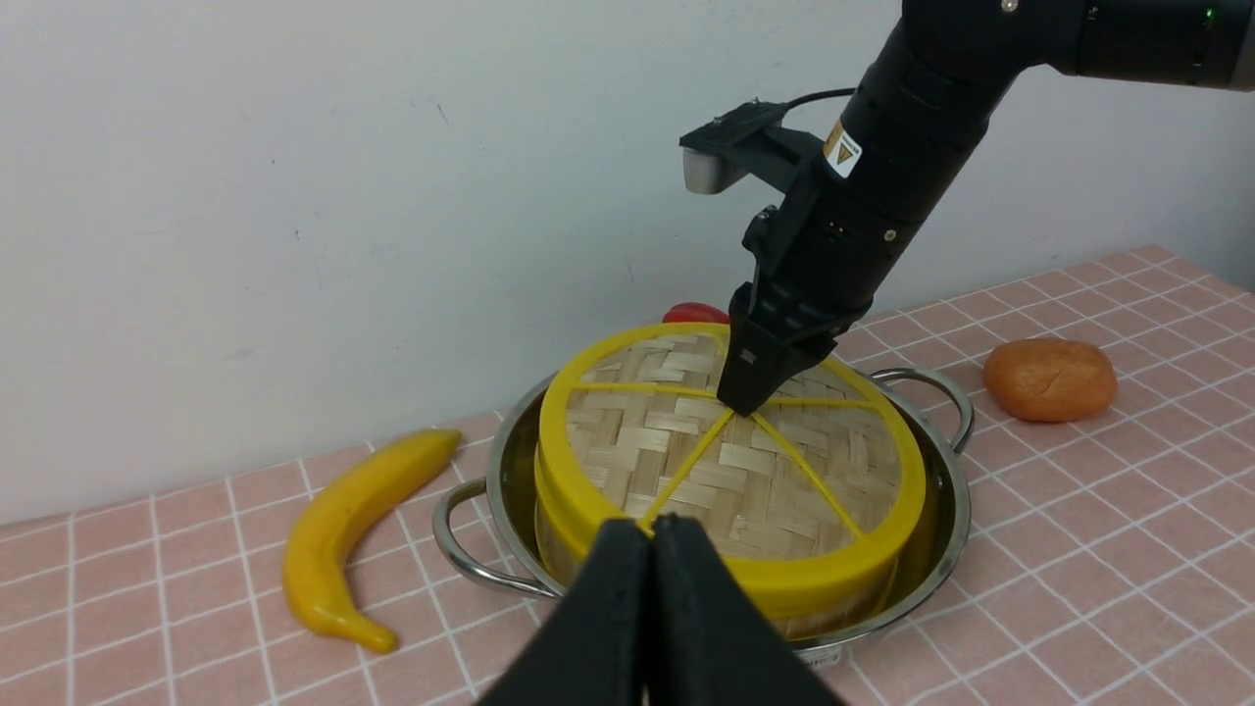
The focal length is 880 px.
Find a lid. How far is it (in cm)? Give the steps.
Pixel: (795, 479)
Endpoints: (541, 411), (918, 514)
Apparent span = √((918 − 541)² + (514 − 411)²) = 391 px
Physical span ≈ 21.1 cm
Distance = focal length × physical span ÷ apparent span = 880 × 21.1 ÷ 391 = 47.5 cm
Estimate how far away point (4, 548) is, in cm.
54.1
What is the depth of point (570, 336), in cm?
67.0
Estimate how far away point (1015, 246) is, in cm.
82.5
